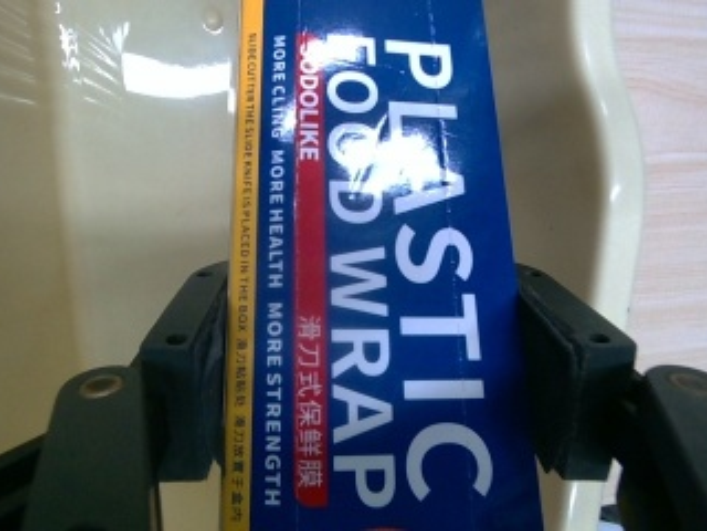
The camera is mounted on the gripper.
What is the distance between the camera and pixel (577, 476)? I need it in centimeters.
7.8 centimeters
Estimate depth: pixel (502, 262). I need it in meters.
0.090 meters
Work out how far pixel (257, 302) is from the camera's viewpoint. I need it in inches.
3.2 inches
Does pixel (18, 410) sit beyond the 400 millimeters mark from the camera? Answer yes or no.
no
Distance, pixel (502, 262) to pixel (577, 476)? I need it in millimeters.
37 millimeters
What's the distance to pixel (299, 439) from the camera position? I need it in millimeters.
77 millimeters
